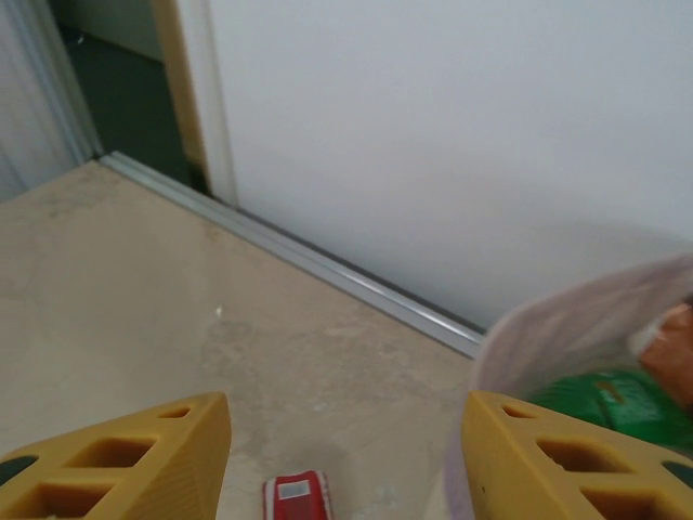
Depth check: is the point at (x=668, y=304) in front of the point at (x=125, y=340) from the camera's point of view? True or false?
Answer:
true
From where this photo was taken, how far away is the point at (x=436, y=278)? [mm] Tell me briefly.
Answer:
Depth: 626 mm.
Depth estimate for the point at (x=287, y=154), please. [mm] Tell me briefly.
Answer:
Close to 654 mm.
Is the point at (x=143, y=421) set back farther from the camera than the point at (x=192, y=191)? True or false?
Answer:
false
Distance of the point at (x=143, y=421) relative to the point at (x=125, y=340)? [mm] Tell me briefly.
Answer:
Roughly 509 mm.
